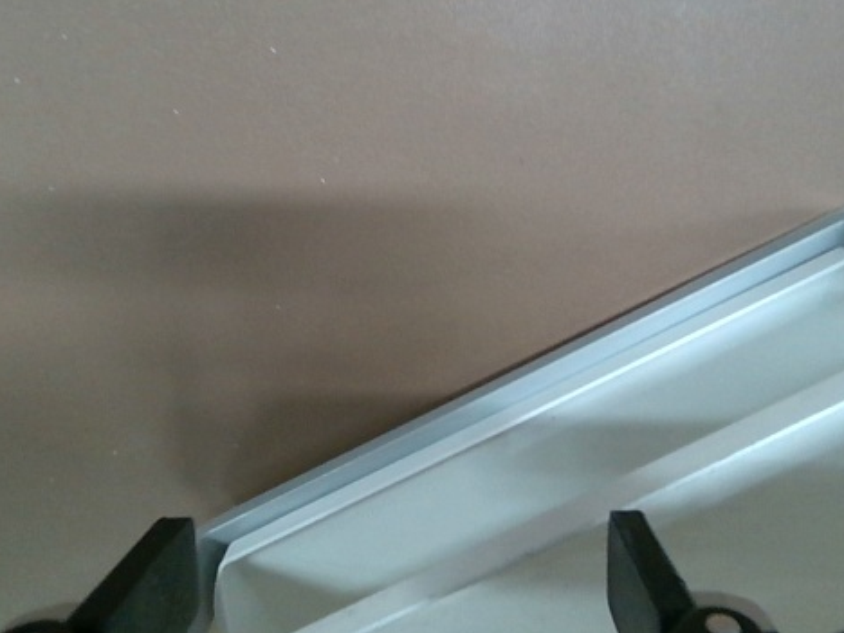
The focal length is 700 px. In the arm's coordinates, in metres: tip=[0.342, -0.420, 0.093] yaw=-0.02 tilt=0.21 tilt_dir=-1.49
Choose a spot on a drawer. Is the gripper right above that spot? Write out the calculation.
Drawer: pixel (592, 455)
Where the gripper would land: (416, 352)
Error right in the picture ≈ 0.057 m
Error up in the picture ≈ -0.021 m
Picture right, in the arm's axes = (cos(yaw), sin(yaw)) = (cos(-0.02), sin(-0.02)) = (1.000, -0.020)
Picture up, in the arm's axes = (-sin(yaw), cos(yaw)) = (0.020, 1.000)
Move = error right × picture right + error up × picture up = 0.057 × (1.000, -0.020) + (-0.021) × (0.020, 1.000) = (0.057, -0.022) m
New position = tip + move = (0.342, -0.420) + (0.057, -0.022) = (0.399, -0.442) m
Distance to move = √(0.057² + (-0.022)²) = 0.061 m
Lined up (within 0.02 m)? 0.061 ≥ 0.02, so no
